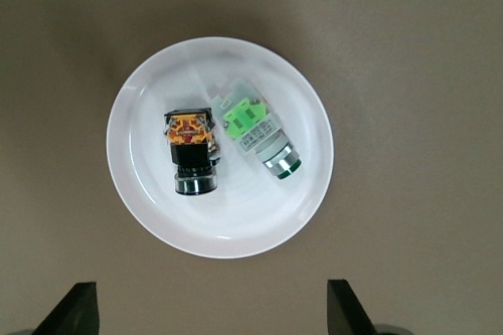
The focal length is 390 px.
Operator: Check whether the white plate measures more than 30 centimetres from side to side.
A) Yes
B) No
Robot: B
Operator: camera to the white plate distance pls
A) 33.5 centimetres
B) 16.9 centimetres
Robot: A
